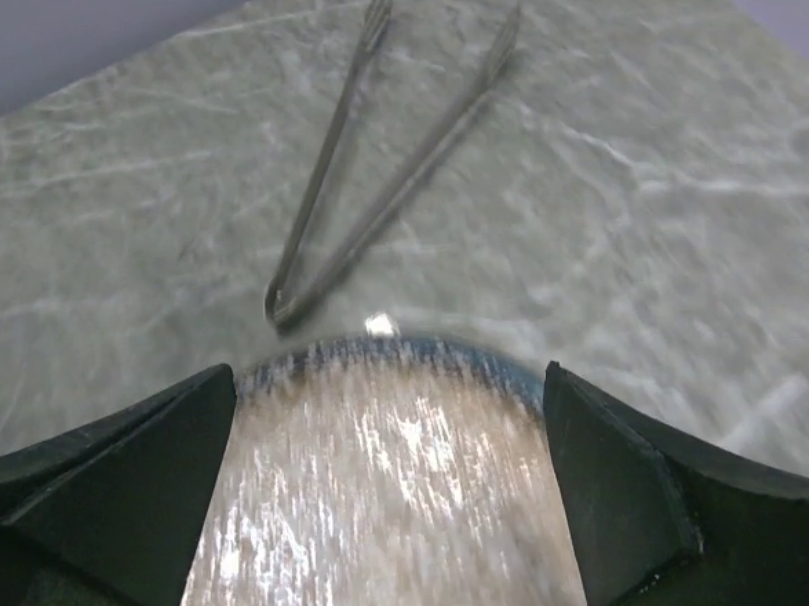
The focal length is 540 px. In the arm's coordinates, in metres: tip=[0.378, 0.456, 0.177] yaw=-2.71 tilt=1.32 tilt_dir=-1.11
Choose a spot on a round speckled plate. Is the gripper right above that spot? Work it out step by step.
Round speckled plate: at (386, 507)
Spot straight below the gripper: (423, 468)
Gap right in the image ≈ -0.020 m
Gap up in the image ≈ -0.019 m
Image right, in the arm's axes = (cos(yaw), sin(yaw)) = (cos(-2.71), sin(-2.71)) = (-0.908, -0.418)
Image up, in the arm's axes = (-sin(yaw), cos(yaw)) = (0.418, -0.908)
Move = gap right * image right + gap up * image up = -0.020 * (-0.908, -0.418) + (-0.019) * (0.418, -0.908) = (0.010, 0.026) m
Target = tip + move = (0.378, 0.456) + (0.010, 0.026) = (0.388, 0.482) m
Length of the move = sqrt(0.010^2 + 0.026^2) = 0.028 m
Lined up (within 0.02 m)? 0.028 >= 0.02, so no
